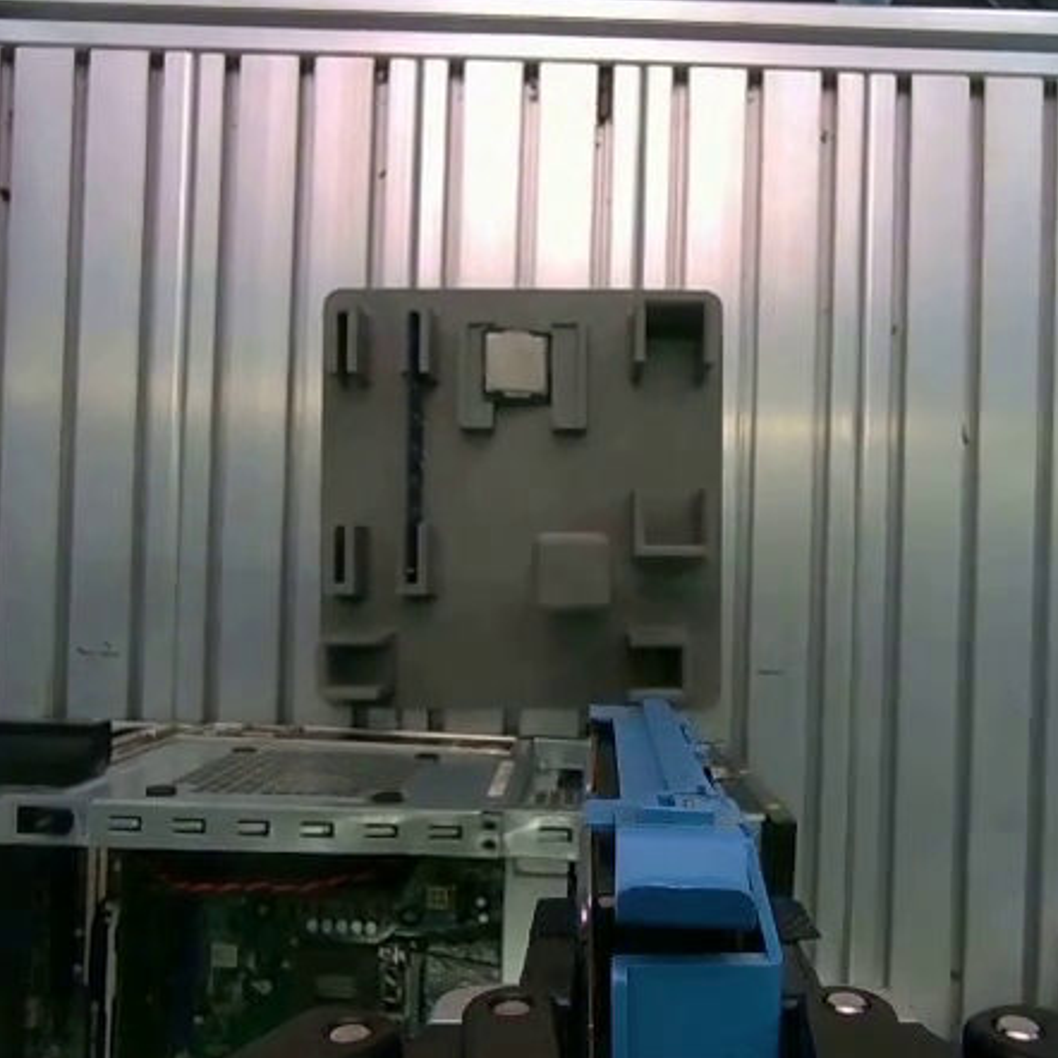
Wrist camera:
How wide must the gripper open to fit around the small chip (inches)? Tell me briefly.
1.3 inches wide.

Distance from the small chip at pixel (515, 365) to the grey parts tray at pixel (520, 508) (inches)? Tell me briefly.
About 2.9 inches.

How far away does the grey parts tray sit from the point where this was shot (inches)? Tell me briefly.
19.3 inches from the camera.

